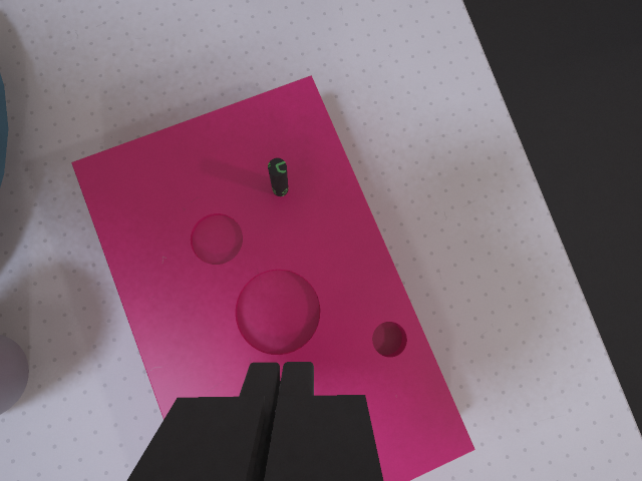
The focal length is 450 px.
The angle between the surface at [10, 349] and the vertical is 9 degrees.
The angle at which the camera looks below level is 81 degrees.
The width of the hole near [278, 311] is 4 centimeters.
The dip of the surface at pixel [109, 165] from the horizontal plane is 0 degrees.
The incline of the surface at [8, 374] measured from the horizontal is 82 degrees.
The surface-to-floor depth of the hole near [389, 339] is 1 centimeter.
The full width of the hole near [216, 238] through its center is 2 centimeters.
